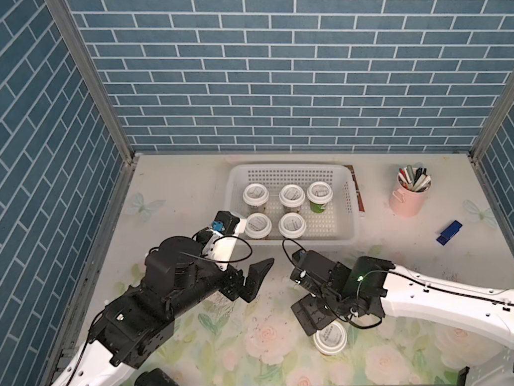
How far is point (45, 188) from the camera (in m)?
0.846
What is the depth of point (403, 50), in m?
0.988
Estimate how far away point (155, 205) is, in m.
1.094
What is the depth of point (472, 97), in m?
1.105
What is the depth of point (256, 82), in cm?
106.3
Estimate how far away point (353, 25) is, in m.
0.933
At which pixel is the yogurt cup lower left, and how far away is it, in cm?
(256, 195), 102.3 cm
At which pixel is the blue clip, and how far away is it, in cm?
(454, 226), 103.0 cm
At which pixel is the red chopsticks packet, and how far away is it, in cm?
(361, 202), 109.4 cm
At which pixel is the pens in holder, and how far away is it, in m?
(418, 180), 1.026 m
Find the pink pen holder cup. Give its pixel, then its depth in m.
(407, 200), 1.014 m
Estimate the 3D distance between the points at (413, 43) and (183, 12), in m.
0.596
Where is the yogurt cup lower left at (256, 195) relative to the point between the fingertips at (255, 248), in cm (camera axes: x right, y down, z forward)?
-2.8, -9.0, 33.0
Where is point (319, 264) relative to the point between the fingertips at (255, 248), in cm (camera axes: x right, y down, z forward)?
11.3, 1.2, -8.6
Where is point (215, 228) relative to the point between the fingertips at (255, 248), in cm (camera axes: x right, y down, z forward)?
-4.9, -5.4, -12.9
